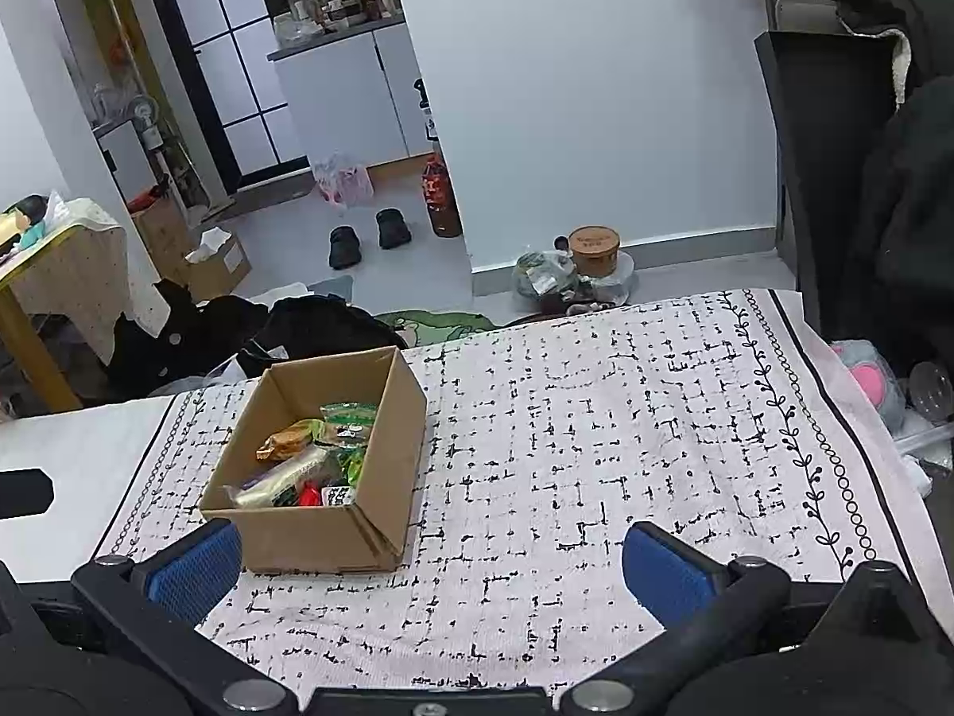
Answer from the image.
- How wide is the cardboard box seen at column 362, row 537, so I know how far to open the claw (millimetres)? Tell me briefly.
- 189 mm or so.
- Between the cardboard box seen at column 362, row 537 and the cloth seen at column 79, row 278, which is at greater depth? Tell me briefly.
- That would be the cloth.
